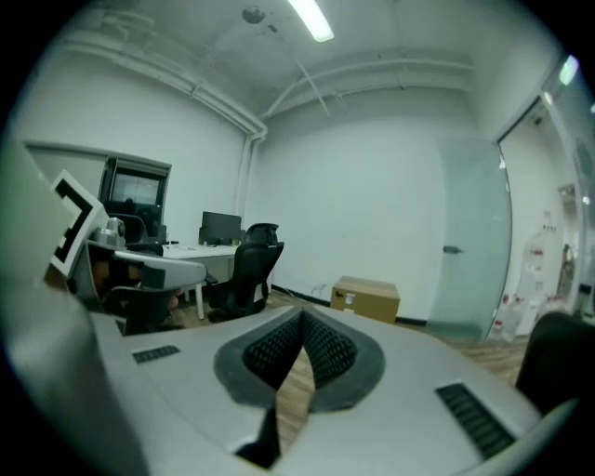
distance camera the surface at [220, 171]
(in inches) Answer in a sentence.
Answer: The distance between the lens and the surface at [220, 171] is 76 inches.
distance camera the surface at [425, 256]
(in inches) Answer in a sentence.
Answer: The distance between the lens and the surface at [425, 256] is 52 inches.
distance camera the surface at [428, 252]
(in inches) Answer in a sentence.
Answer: The distance between the lens and the surface at [428, 252] is 52 inches.
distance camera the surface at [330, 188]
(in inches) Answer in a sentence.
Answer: The distance between the lens and the surface at [330, 188] is 75 inches.
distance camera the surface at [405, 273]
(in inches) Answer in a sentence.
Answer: The distance between the lens and the surface at [405, 273] is 57 inches.
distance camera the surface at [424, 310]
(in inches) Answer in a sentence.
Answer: The distance between the lens and the surface at [424, 310] is 51 inches.
